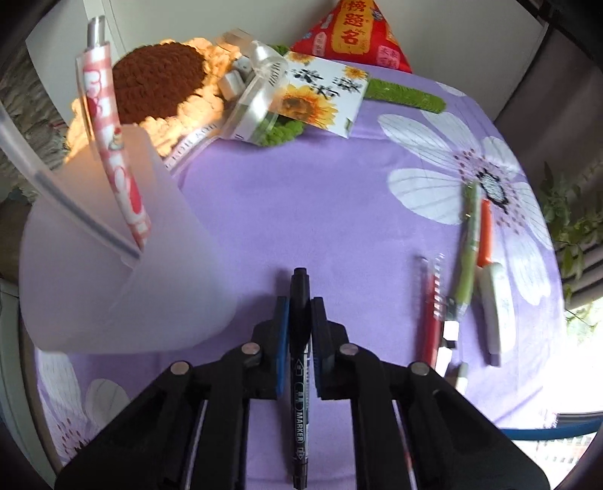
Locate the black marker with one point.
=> (299, 414)
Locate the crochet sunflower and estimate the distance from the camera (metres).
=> (158, 83), 0.124 m
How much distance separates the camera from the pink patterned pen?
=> Approx. 0.051 m.
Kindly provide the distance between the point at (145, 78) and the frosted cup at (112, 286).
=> Approx. 0.164 m.
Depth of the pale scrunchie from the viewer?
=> Not in this picture.
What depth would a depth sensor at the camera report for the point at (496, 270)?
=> Approx. 0.123 m.
